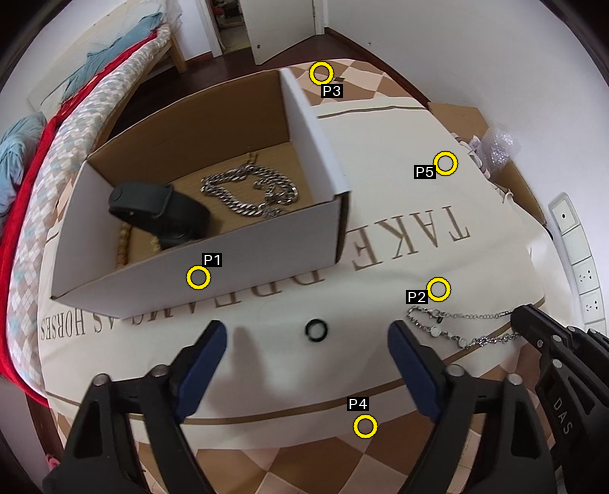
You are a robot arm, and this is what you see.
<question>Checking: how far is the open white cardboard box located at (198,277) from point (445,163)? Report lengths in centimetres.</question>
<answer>~21.0 cm.</answer>
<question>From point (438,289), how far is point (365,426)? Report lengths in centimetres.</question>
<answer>~9.7 cm.</answer>
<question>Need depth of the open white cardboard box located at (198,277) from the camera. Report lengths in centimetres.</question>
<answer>~10.6 cm.</answer>
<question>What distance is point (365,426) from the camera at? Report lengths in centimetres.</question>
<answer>~10.8 cm.</answer>
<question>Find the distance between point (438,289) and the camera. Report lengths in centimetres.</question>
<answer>~13.3 cm.</answer>
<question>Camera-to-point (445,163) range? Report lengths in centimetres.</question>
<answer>~16.8 cm.</answer>
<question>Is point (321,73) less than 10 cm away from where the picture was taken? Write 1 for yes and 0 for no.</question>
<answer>0</answer>
